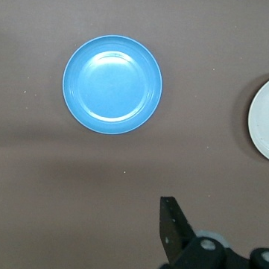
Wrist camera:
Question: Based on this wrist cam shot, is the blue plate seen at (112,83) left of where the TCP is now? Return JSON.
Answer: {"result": false}

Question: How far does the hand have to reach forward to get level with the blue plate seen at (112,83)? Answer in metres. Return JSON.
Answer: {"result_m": 0.435}

